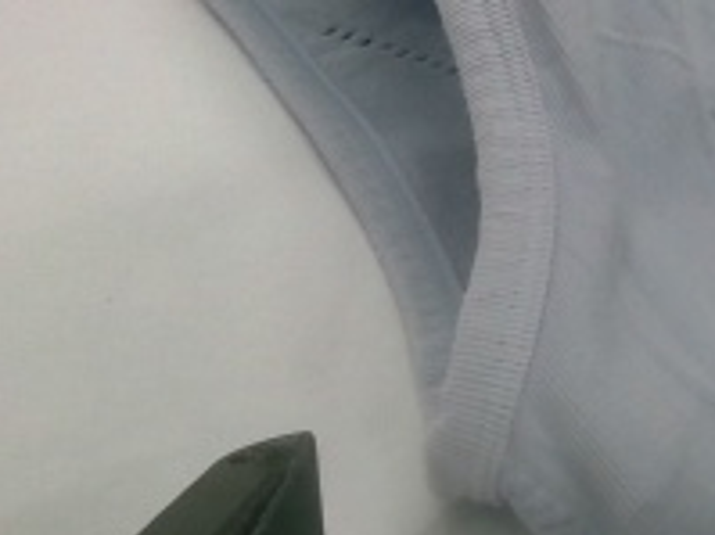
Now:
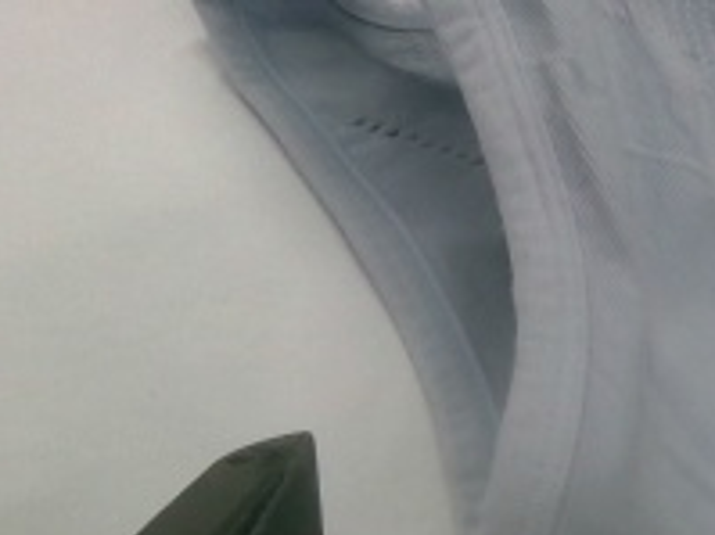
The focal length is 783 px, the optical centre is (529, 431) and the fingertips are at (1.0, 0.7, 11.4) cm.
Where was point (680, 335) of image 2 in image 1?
[658, 228]
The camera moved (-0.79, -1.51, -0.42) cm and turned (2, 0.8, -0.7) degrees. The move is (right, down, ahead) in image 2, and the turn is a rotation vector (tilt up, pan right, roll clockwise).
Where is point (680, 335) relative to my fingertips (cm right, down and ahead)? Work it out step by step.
Match in image 1: (658, 228)
Lens distortion: small
With the camera's turn undone = (658, 228) rotated by (-2, -0.8, 0.7) degrees = (648, 259)
Disparity in y = 259 - 335 = -76 px
Pixels from centre = 259 - 431 = -172 px
Depth = (focal length * move down - pixels from centre * move ahead) / disparity = (783 * (-1.51) - (-172) * (-0.42)) / (-76) = (-1182.33 - 72.24) / (-76) = -1254.57 / (-76) = 16.5 cm
Right of the camera = (x - centre x) * depth / focal length = (680 - 529) * 16.5 / 783 = 3.2 cm
Down from the camera = (y - centre y) * depth / focal length = (335 - 431) * 16.5 / 783 = -2.0 cm
Offset = (right, down, depth) - fingertips = (3.2, -2.0, 16.5) - (1.0, 0.7, 11.4) = (2.2, -2.7, 5.1) cm
Would the fingertips close on that exact spot? no
